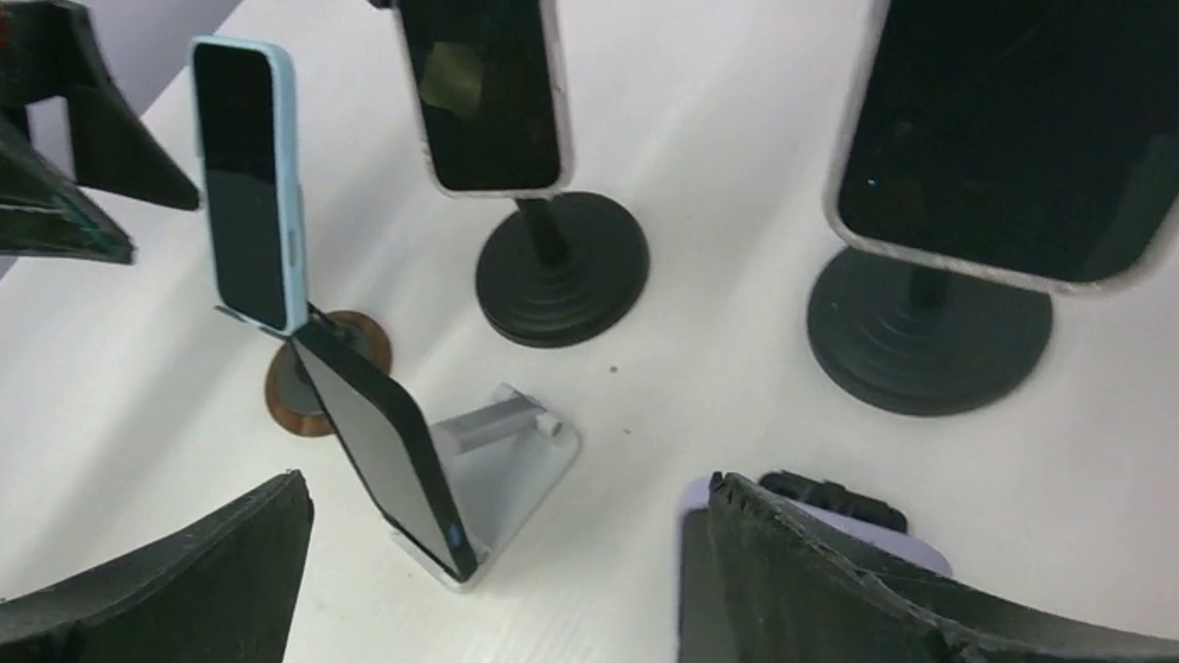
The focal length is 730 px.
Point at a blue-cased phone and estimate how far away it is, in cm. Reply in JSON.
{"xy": [242, 70], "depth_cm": 35.5}
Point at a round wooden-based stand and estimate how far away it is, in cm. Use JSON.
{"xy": [292, 398], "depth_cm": 48.0}
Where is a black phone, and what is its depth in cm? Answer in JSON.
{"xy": [479, 41], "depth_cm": 30.5}
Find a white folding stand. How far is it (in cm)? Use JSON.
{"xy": [535, 446], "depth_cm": 41.7}
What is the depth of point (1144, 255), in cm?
16.7
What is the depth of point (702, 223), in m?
0.450
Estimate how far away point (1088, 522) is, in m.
0.317
